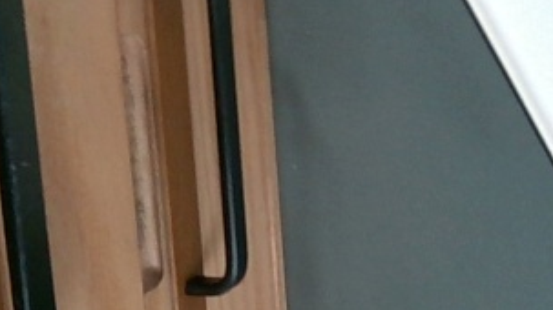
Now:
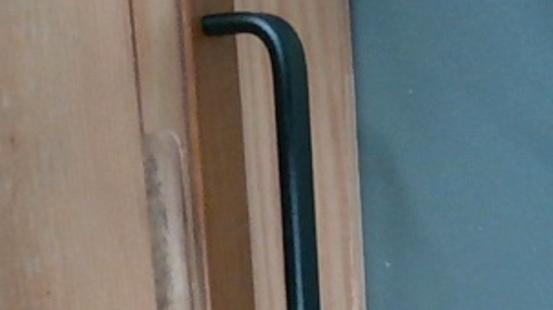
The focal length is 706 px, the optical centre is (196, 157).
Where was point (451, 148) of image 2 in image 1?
[338, 74]
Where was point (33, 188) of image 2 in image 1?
[55, 54]
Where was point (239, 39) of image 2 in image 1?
out of view
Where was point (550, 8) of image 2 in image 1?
out of view
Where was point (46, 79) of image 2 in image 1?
out of view
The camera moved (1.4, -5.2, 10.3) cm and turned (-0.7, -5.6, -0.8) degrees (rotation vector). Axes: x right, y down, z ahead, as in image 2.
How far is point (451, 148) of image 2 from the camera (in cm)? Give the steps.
Same point in image 1: (338, 74)
Lens distortion: small
Without the rotation = (338, 74) rotated by (0.7, 5.6, 0.8) degrees = (413, 66)
Shift in y = 66 - 148 = -82 px
Pixels from centre = 66 - 157 = -91 px
Depth = (focal length · move down - pixels from centre · move ahead) / shift = (706 · (-5.2) - (-91) · 10.3) / (-82) = (-3671.2 - (-937.3)) / (-82) = -2733.9 / (-82) = 33.3 cm
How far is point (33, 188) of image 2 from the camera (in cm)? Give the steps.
Same point in image 1: (55, 54)
Lens distortion: small
Without the rotation = (55, 54) rotated by (0.7, 5.6, 0.8) degrees = (127, 45)
Shift in y = 45 - 188 = -143 px
Pixels from centre = 45 - 157 = -112 px
Depth = (focal length · move down - pixels from centre · move ahead) / shift = (706 · (-5.2) - (-112) · 10.3) / (-143) = (-3671.2 - (-1153.6)) / (-143) = -2517.6 / (-143) = 17.6 cm
